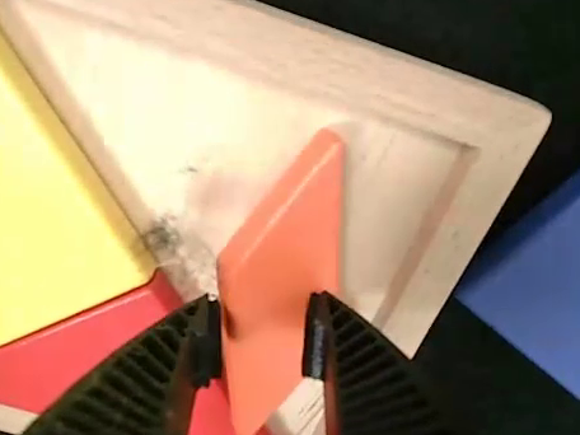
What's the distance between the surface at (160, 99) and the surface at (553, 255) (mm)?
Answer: About 87 mm.
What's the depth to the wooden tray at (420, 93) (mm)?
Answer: Estimated at 110 mm.
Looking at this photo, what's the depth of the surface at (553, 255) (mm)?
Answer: It's roughly 123 mm from the lens.
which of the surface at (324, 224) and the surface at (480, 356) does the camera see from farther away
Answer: It's the surface at (480, 356).
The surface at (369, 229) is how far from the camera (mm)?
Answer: Looks like 130 mm.
